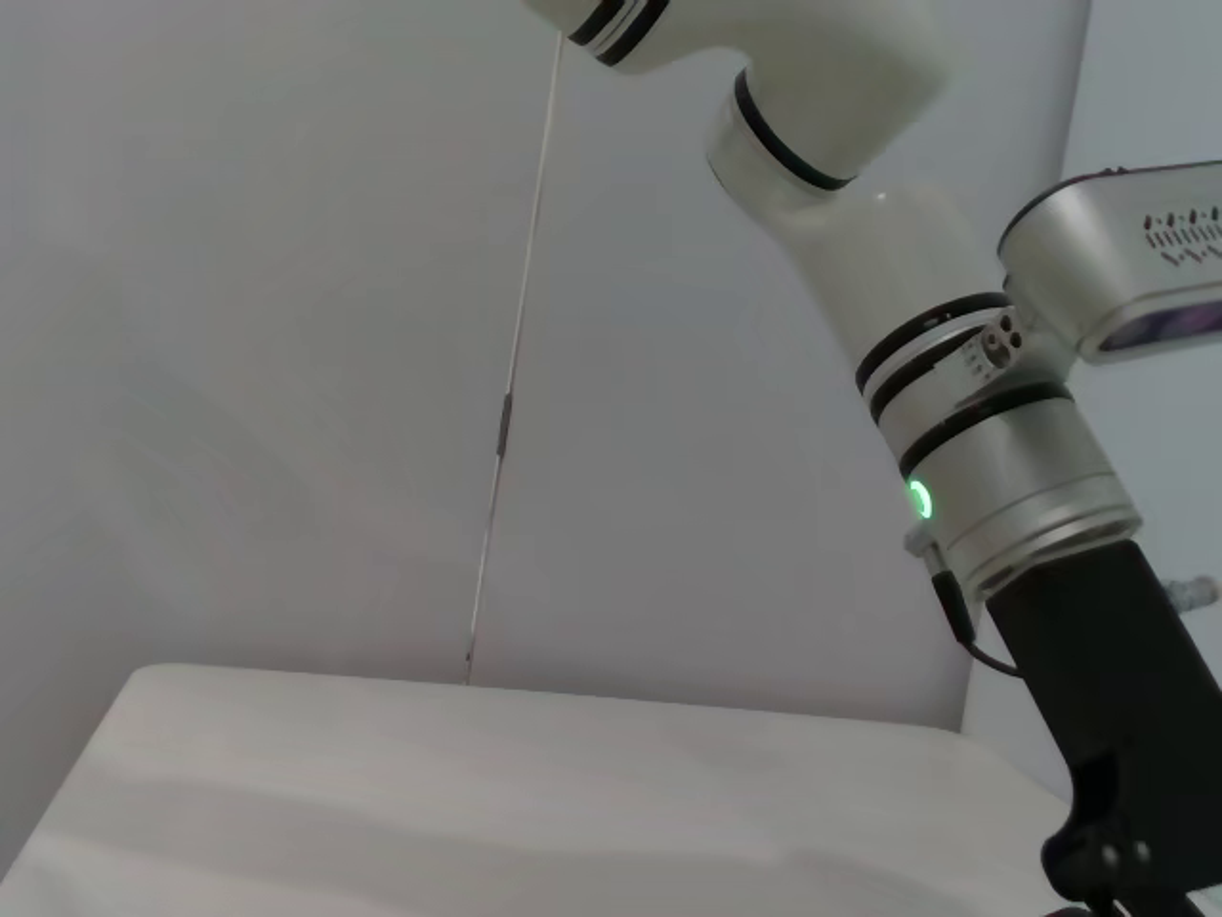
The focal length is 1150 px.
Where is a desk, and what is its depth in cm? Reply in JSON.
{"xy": [480, 803], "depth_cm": 60.0}
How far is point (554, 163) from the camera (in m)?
0.713
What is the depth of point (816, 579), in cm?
81.3
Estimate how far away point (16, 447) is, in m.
0.662
